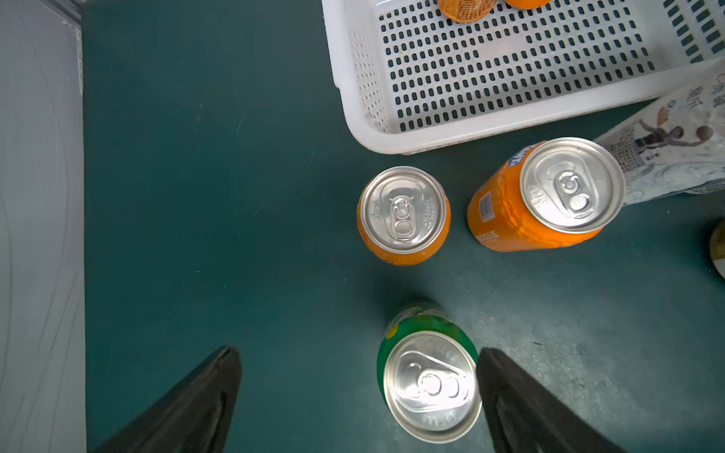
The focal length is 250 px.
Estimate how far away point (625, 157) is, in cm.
16.6
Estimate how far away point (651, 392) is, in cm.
21.4
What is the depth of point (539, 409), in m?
0.067
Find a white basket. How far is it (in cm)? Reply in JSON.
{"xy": [572, 57], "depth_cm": 26.3}
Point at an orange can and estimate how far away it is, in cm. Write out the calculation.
Pixel: (547, 202)
Endpoints: (538, 143), (552, 248)
Span in the image = sqrt((552 - 538)^2 + (248 - 143)^2) = 106 px
Actual span ≈ 6.0 cm
Depth = focal length * actual span / span in the image = 250 * 6.0 / 106 = 14.2 cm
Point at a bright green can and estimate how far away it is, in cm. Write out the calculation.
Pixel: (426, 354)
Endpoints: (391, 412), (467, 336)
Span in the image = sqrt((467 - 391)^2 + (412 - 336)^2) = 107 px
Actual span ≈ 5.9 cm
Depth = focal length * actual span / span in the image = 250 * 5.9 / 107 = 13.8 cm
